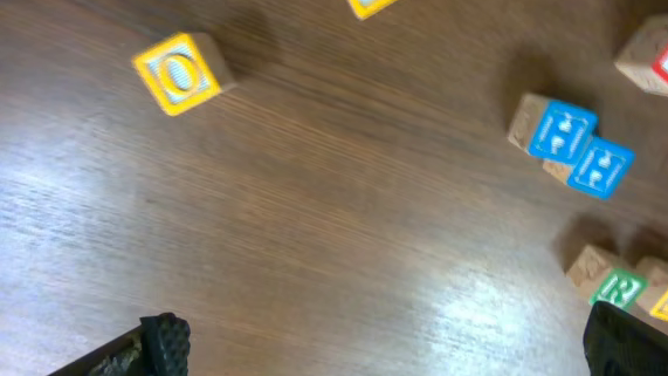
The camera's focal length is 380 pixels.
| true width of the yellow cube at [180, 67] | 39 millimeters |
